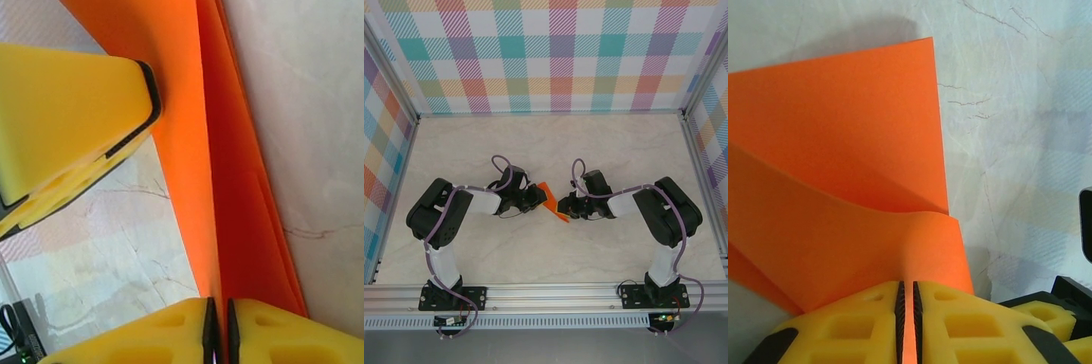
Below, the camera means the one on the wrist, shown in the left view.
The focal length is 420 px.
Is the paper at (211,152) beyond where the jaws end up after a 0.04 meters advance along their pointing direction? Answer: no
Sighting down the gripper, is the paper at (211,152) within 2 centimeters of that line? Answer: no
